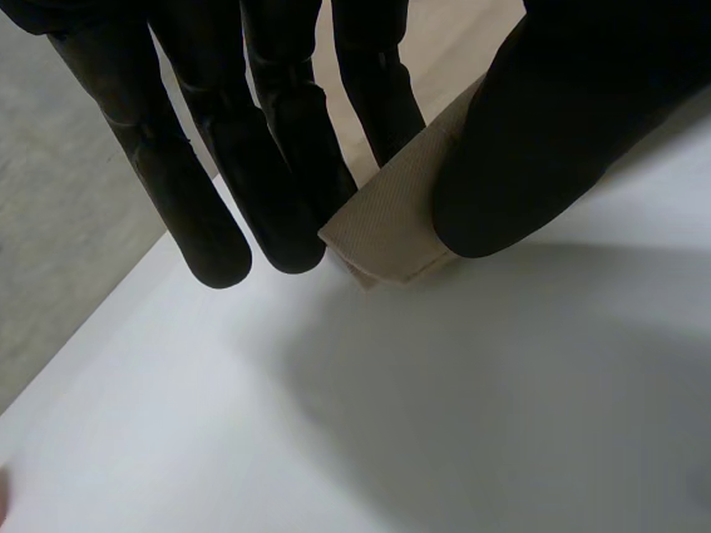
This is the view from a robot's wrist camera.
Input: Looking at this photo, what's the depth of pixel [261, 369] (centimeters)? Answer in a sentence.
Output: The estimated depth of pixel [261, 369] from the camera is 17.0 cm.
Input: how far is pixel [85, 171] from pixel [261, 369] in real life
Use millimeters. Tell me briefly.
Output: Straight-line distance, pixel [261, 369] to pixel [85, 171]: 406 mm.
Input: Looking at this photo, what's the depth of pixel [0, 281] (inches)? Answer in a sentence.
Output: Relative to the camera, pixel [0, 281] sits at a depth of 17.5 in.
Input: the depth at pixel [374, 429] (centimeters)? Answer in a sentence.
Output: Along the camera's viewing axis, pixel [374, 429] is 11.4 cm out.
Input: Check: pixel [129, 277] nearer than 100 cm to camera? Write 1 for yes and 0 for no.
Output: 1
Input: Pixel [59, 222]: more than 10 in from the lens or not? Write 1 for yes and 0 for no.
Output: 1
